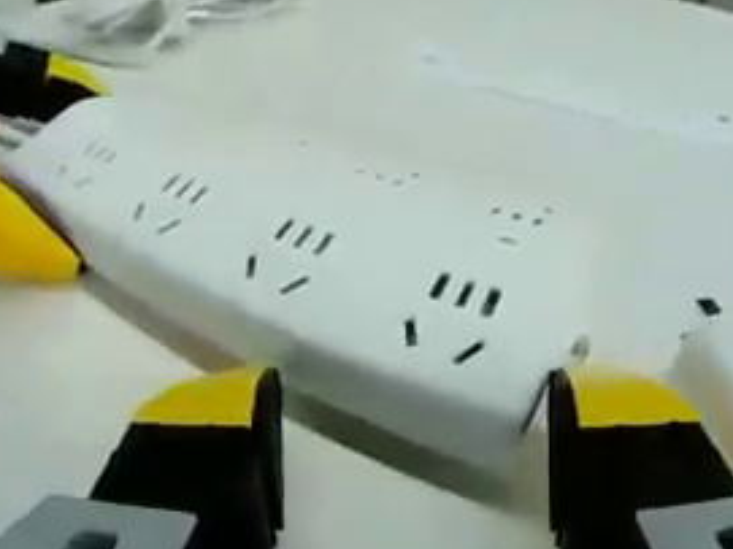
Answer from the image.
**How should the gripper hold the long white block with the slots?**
Grip it gently by its solid sides and keep the jaw tips out of the slots.

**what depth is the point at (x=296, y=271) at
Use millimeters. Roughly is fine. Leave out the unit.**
143

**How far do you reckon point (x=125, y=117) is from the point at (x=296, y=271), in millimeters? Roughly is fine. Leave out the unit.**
110

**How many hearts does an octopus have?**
An octopus has three hearts.

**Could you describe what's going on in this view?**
A white power strip with rows of dark socket slots lies on a pale surface. Black and yellow gripper jaws reach in from the bottom, and more black and yellow parts show at the left. Something clear and shiny, like crumpled plastic, sits in the upper left.

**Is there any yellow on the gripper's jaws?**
Yes, there is.

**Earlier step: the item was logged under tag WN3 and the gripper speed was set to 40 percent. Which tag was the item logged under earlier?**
The item was logged under tag WN3.

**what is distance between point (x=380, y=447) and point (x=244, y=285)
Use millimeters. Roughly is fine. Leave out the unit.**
52

